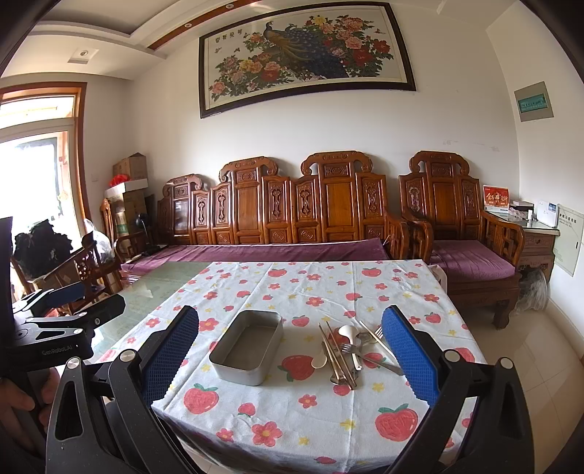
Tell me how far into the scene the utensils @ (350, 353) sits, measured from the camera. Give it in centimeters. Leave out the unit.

46.1

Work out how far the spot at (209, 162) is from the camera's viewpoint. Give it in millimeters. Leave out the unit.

1797

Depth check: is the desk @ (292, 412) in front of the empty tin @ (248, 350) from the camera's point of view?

Yep

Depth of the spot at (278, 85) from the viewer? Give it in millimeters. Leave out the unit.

1437

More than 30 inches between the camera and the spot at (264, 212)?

Yep

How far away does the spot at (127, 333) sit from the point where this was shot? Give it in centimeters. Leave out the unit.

55.8

